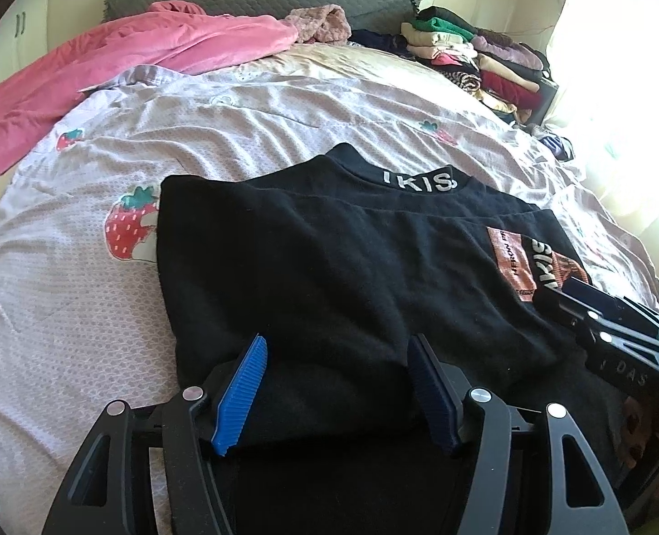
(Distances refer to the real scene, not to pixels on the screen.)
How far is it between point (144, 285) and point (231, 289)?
62 millimetres

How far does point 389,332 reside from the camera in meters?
0.125

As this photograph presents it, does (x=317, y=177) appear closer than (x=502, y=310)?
No

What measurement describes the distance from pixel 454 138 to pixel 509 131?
1.036 feet

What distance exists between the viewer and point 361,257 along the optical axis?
0.491 feet

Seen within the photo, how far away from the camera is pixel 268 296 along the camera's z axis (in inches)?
4.98

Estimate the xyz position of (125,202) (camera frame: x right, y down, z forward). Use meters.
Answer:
(-0.162, -0.052, 0.174)

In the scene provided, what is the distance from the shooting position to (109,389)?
0.317ft

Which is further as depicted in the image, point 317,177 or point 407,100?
point 407,100

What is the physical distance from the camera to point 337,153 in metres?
0.223

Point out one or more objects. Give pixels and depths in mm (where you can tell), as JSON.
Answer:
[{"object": "pink blanket", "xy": [86, 74]}, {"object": "lilac bedspread", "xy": [254, 119], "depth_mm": 273}]

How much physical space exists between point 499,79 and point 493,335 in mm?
1811

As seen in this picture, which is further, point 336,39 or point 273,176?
point 336,39

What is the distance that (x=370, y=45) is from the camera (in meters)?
1.257

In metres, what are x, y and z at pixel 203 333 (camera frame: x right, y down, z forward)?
(-0.057, 0.029, 0.115)

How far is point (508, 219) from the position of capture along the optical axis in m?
0.236

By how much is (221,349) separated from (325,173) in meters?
0.153

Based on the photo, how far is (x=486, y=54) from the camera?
111.7 centimetres
